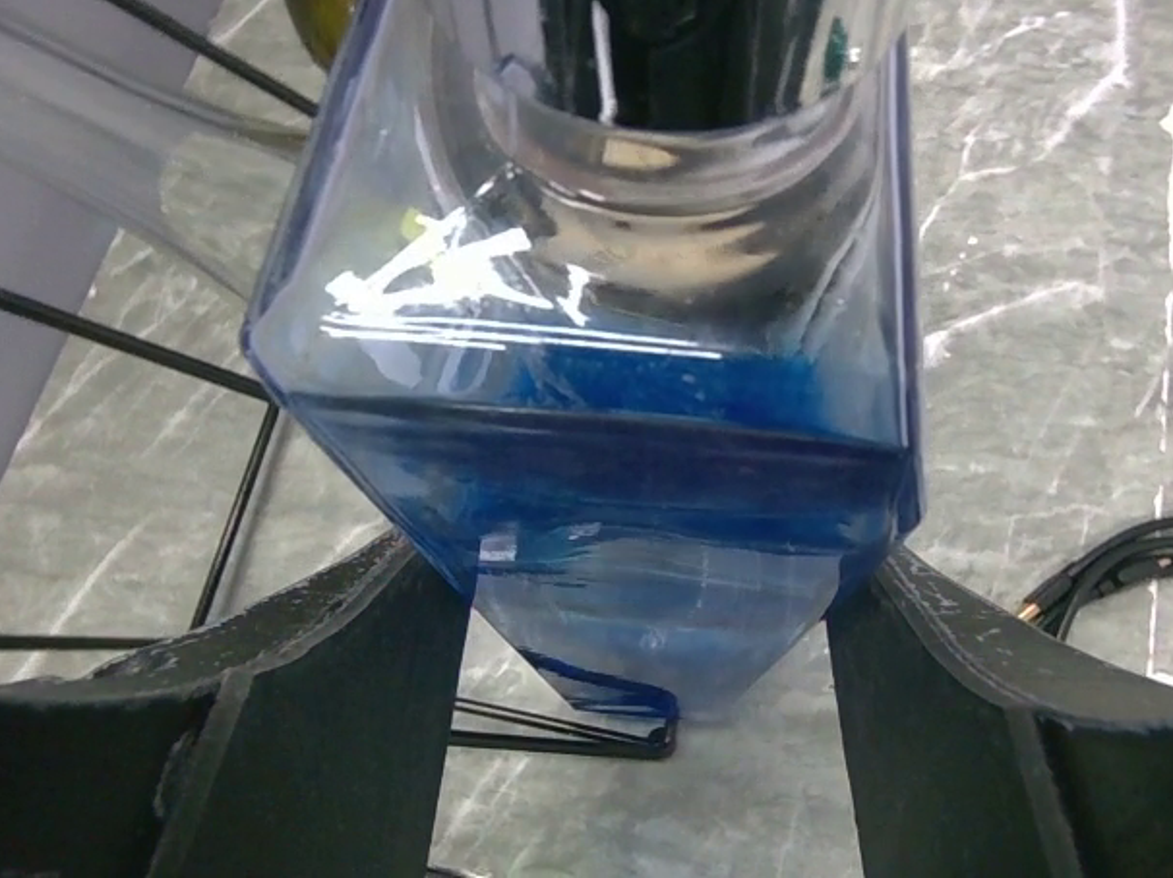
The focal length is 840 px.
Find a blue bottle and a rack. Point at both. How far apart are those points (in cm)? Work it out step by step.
Blue bottle: at (608, 436), depth ~ 6.6 cm
Rack: at (242, 519), depth ~ 36.0 cm
Gap in the image plane ~ 19.2 cm
Depth gap = 36.0 - 6.6 = 29.4 cm
Distance = sqrt(gap in the image plane**2 + depth gap**2) = sqrt(19.2**2 + 29.4**2) = 35.1 cm
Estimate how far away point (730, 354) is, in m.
0.067
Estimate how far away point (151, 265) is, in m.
0.390
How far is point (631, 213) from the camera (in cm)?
7.3
